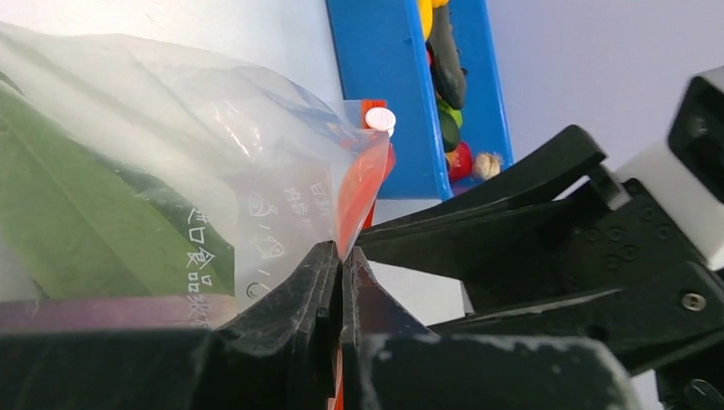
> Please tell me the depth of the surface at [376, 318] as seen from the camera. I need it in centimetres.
Maybe 8.5 centimetres.
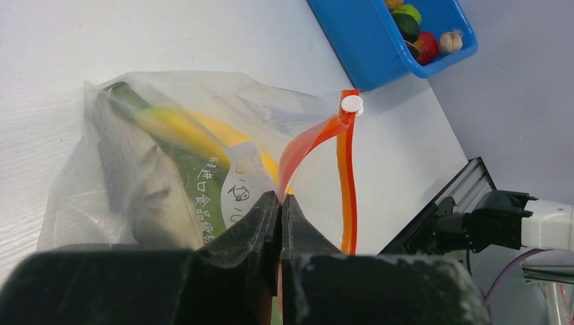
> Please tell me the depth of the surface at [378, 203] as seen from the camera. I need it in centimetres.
Maybe 48.5 centimetres.
